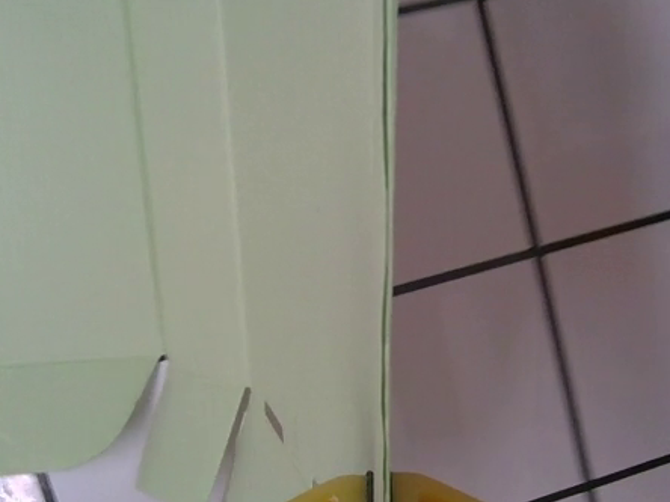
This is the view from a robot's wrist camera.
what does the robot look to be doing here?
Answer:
Gripping or handling the green cardboard
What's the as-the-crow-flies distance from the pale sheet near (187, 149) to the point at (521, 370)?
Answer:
~15.0cm
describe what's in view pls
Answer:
A pale green, creased piece of card with cut flaps covers the left side, with white tiles and dark grout lines on the right and yellow gripper tips at the bottom edge.
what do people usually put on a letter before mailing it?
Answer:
A postage stamp
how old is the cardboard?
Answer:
Can't tell from a photo
